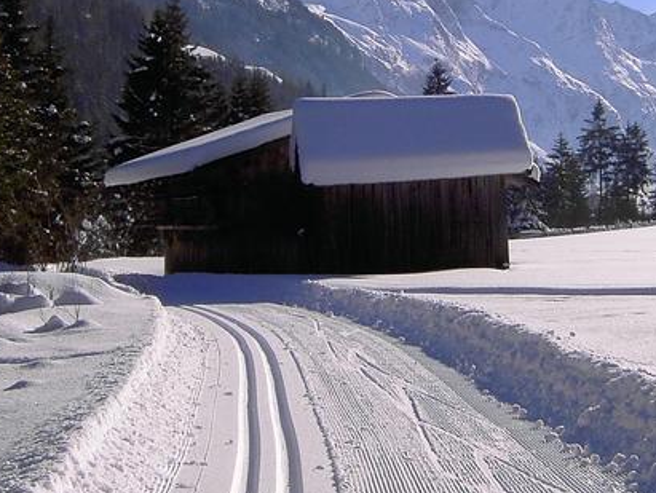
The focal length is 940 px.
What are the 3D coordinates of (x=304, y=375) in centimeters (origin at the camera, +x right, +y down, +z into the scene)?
(-21, 127, 971)

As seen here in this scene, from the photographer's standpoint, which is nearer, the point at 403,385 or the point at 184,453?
the point at 184,453

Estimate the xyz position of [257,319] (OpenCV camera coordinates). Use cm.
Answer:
(-107, 113, 1543)

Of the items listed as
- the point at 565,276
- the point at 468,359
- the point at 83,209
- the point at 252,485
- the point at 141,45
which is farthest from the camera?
the point at 141,45

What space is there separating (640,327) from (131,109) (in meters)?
34.6

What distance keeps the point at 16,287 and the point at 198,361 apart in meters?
5.21

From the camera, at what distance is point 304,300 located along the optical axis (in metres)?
19.7

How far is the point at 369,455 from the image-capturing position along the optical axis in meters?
6.51

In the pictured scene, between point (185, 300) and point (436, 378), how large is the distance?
12453 mm

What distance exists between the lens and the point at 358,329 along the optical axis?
547 inches

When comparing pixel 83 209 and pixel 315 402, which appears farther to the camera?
pixel 83 209

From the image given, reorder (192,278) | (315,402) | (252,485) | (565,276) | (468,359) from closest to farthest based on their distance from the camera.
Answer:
(252,485), (315,402), (468,359), (565,276), (192,278)

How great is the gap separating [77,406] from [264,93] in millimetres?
46500

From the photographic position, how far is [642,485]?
223 inches

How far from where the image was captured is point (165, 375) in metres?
8.96

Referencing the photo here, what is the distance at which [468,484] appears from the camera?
585 cm

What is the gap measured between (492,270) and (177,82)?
74.5 ft

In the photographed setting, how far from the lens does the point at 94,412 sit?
652 cm

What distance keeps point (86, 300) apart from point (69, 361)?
537 cm

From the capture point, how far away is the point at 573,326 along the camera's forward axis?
1154 cm

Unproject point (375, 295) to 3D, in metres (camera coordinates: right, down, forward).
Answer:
(0.87, 0.84, 16.73)

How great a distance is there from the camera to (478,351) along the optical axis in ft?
34.7

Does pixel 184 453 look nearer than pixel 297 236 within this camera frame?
Yes
